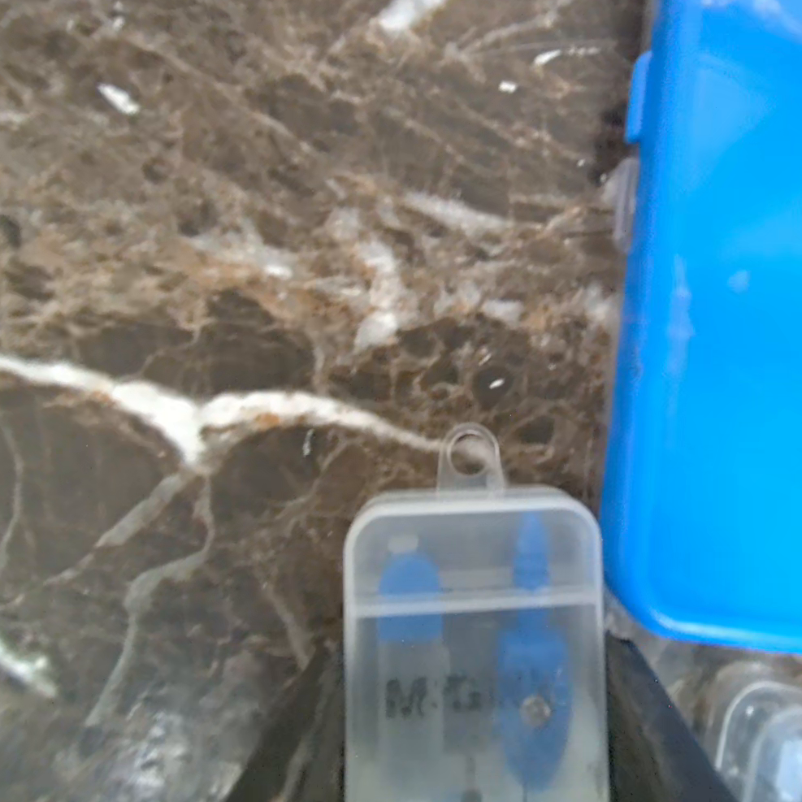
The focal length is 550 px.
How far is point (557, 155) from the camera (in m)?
0.11
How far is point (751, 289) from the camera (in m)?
0.10
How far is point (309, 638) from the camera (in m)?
0.10
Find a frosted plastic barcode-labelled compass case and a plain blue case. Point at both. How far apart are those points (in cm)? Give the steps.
Frosted plastic barcode-labelled compass case: at (475, 764), depth ≈ 8.4 cm
Plain blue case: at (752, 479), depth ≈ 9.3 cm
Gap in the image plane ≈ 6.1 cm
Depth gap = 9.3 − 8.4 = 0.9 cm
Straight-line distance = √(gap in the image plane² + depth gap²) = √(6.1² + 0.9²) = 6.2 cm
